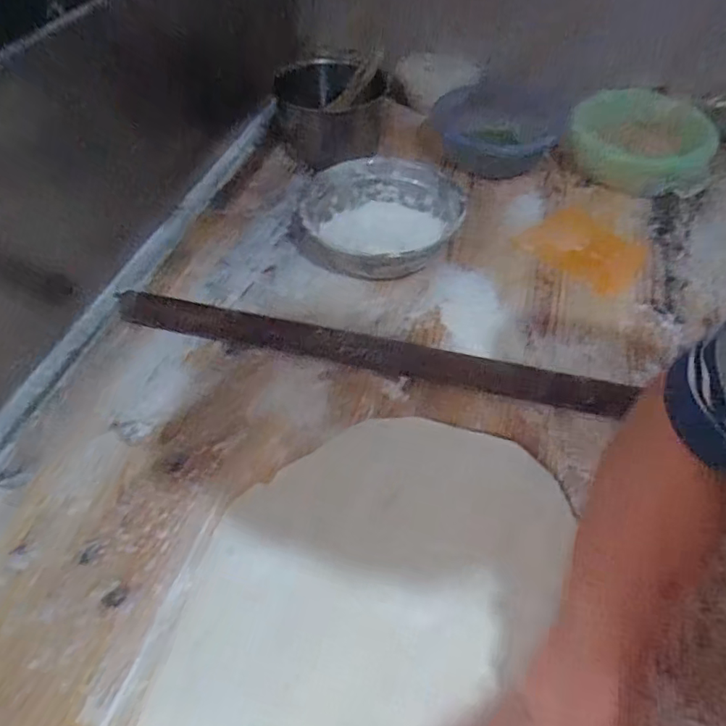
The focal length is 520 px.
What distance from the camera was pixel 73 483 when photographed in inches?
18.48

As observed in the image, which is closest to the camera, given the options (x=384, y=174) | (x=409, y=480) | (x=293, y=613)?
(x=293, y=613)

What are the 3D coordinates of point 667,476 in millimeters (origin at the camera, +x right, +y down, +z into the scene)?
(204, 76, 345)

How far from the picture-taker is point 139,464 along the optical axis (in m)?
0.48

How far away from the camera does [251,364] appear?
554 mm

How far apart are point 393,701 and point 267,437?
0.24 meters

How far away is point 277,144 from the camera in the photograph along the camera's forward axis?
2.632ft

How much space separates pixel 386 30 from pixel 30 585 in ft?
2.98

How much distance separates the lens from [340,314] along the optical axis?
607mm

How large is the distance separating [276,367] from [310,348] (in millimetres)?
42

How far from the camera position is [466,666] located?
1.215 ft

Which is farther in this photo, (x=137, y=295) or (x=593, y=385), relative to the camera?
(x=137, y=295)

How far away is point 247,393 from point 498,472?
0.26 metres

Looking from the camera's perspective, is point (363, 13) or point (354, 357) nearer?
point (354, 357)

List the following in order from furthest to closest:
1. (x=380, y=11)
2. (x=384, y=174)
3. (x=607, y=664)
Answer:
(x=380, y=11) > (x=384, y=174) > (x=607, y=664)

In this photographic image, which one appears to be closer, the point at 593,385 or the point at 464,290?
the point at 593,385

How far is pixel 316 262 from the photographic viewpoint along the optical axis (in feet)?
2.15

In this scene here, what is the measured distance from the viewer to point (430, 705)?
355mm

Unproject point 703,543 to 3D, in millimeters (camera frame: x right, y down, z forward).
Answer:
(222, 118, 335)

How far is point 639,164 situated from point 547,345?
1.059ft

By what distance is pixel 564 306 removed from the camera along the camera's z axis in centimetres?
61.2

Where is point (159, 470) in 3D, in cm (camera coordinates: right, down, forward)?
(-18.7, 9.9, 48.0)

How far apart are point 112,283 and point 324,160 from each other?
0.38 meters
